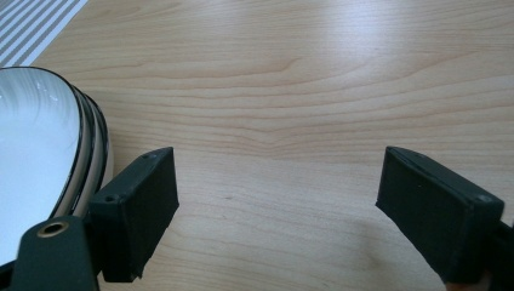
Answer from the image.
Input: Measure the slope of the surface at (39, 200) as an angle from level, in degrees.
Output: 11
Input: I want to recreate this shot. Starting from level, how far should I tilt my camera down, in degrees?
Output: 55
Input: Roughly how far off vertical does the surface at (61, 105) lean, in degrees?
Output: 46
